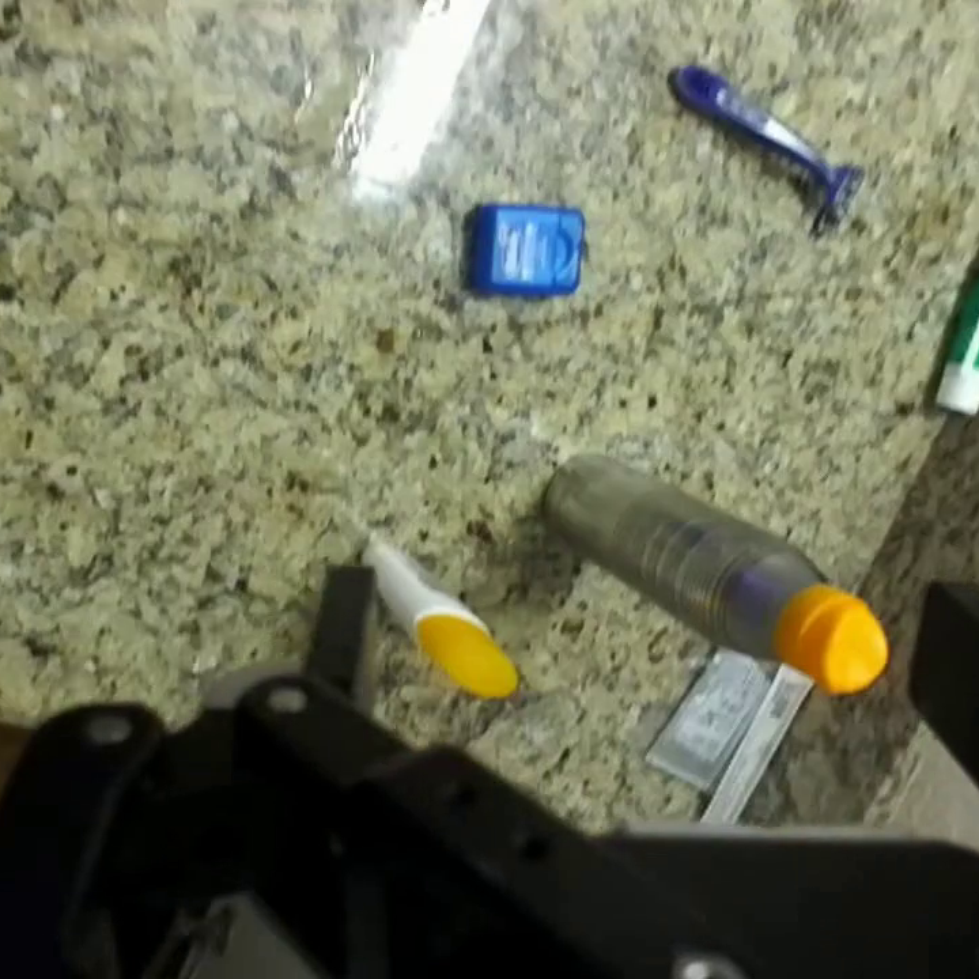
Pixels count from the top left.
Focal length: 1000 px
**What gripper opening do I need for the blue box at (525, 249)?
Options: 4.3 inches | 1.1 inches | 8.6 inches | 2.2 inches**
2.2 inches

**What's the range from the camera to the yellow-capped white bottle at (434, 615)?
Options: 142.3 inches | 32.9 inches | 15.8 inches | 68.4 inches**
15.8 inches

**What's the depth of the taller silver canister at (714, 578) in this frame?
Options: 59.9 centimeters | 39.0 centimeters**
39.0 centimeters

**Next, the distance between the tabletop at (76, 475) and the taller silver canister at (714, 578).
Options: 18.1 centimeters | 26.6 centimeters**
26.6 centimeters

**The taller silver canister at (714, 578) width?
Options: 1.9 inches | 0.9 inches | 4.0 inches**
1.9 inches

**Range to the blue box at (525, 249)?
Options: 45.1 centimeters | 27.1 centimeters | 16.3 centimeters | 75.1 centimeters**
45.1 centimeters

